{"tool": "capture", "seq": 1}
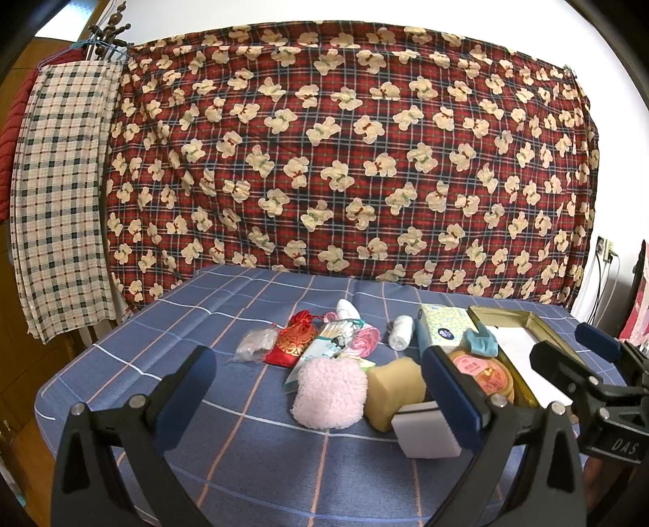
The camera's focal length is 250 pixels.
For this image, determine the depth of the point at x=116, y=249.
Depth: 0.649 meters.
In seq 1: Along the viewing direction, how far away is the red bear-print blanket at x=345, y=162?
Its depth is about 0.523 meters.
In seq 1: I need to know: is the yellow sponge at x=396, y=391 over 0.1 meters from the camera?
yes
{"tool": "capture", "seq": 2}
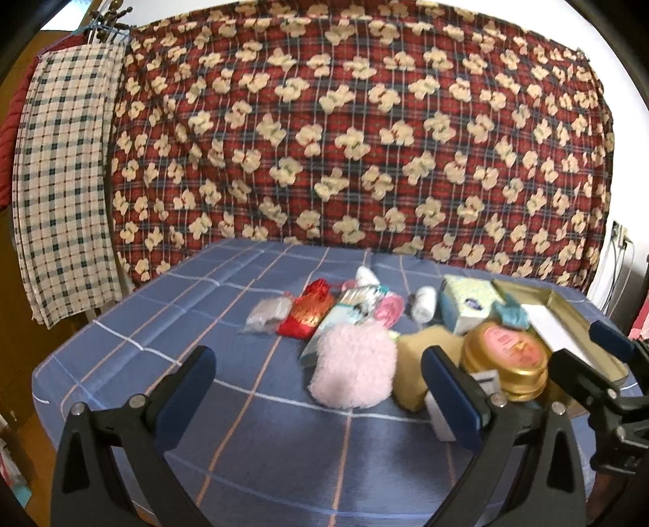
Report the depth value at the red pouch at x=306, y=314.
The red pouch at x=306, y=314 sits about 0.284 meters away.
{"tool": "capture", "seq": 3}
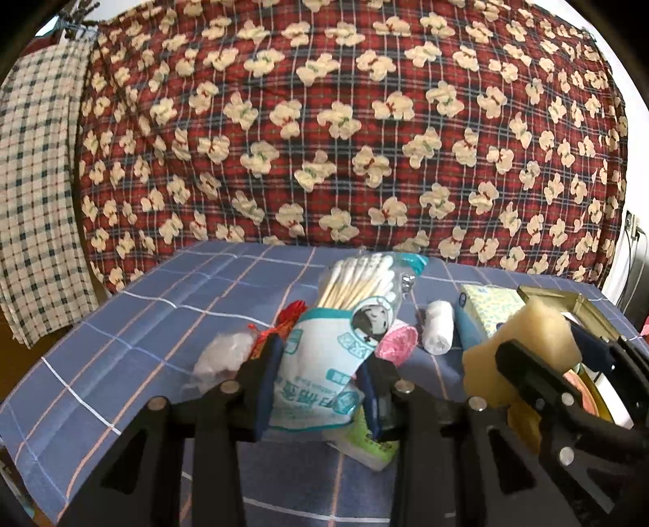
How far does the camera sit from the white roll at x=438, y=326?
0.236 meters, roughly.
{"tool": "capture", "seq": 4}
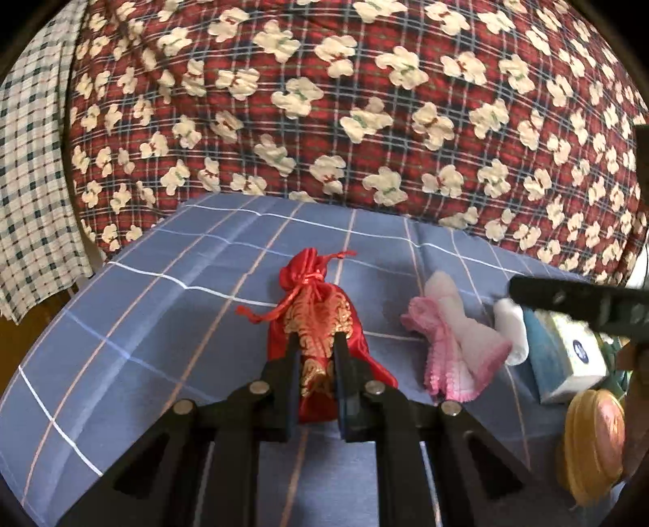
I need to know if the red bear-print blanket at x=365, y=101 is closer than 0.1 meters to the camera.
no
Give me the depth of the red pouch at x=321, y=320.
0.122 meters or so.
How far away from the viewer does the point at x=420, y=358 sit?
That's 0.180 meters.
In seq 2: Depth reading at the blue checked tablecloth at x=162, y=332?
Looks like 0.258 meters.
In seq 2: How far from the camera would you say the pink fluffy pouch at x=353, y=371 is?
I'd estimate 0.188 meters.
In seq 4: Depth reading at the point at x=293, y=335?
I'd estimate 0.112 meters.
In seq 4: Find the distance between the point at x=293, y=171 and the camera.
0.394 meters or so.
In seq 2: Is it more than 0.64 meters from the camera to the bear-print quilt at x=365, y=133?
no
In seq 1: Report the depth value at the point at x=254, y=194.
Its depth is about 0.571 meters.
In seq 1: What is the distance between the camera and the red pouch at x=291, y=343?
0.312 meters or so.
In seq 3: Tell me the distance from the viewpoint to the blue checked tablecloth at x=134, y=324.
0.243 meters from the camera.
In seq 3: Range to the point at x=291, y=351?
The depth is 0.106 meters.
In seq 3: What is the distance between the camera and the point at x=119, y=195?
About 0.501 meters.
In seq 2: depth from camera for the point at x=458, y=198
About 0.499 meters from the camera.
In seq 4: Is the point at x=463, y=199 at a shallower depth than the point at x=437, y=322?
no
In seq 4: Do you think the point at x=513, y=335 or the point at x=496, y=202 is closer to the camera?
The point at x=513, y=335, I think.
